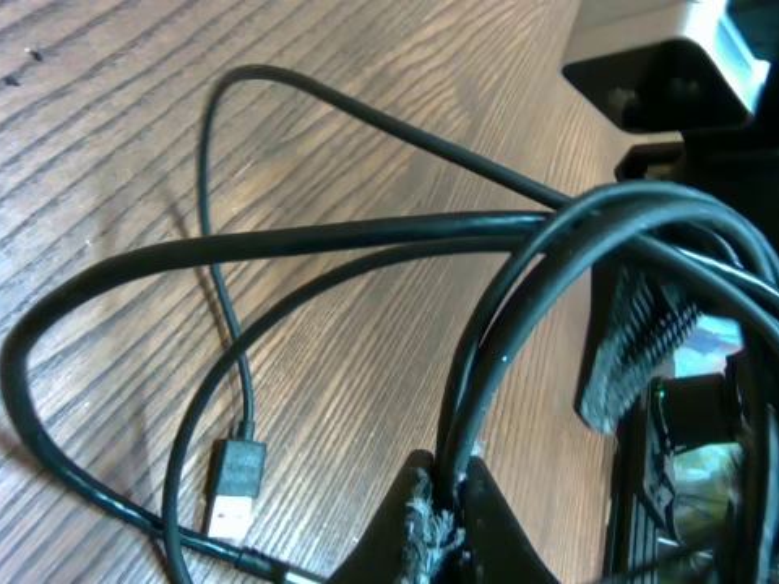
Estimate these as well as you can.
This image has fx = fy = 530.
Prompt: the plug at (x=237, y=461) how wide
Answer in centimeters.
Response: Probably around 1.6 cm.

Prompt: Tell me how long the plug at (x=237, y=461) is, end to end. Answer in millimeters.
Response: Around 31 mm, longest side.

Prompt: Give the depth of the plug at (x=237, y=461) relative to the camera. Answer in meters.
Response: About 0.175 m.

